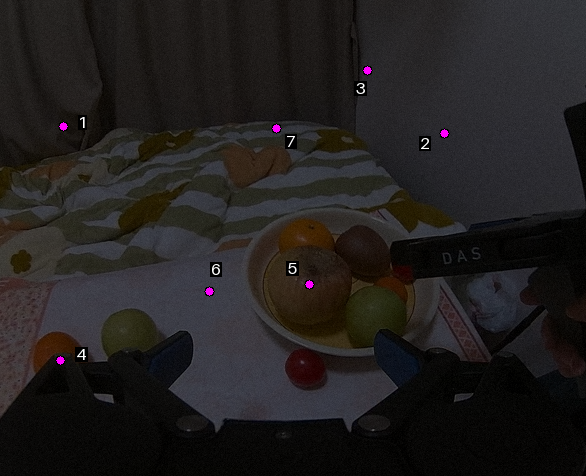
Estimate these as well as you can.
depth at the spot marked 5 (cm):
24.2
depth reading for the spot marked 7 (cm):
117.8
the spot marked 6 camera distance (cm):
31.7
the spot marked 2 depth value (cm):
81.7
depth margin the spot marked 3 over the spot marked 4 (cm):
105.2
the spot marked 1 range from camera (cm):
102.0
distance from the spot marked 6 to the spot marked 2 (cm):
82.9
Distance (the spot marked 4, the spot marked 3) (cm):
134.4
